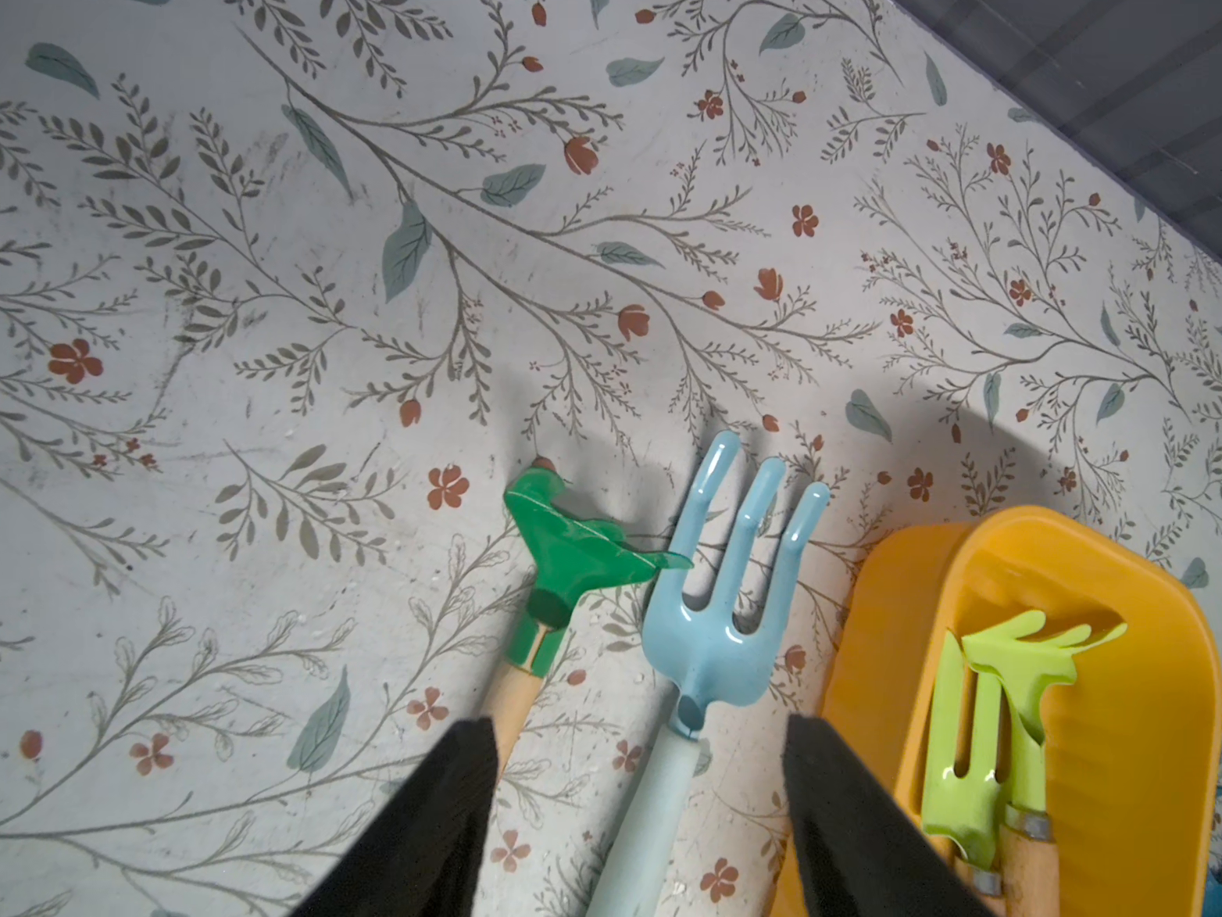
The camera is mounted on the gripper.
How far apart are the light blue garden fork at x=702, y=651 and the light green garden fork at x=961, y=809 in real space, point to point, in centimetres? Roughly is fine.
The distance is about 16 centimeters.
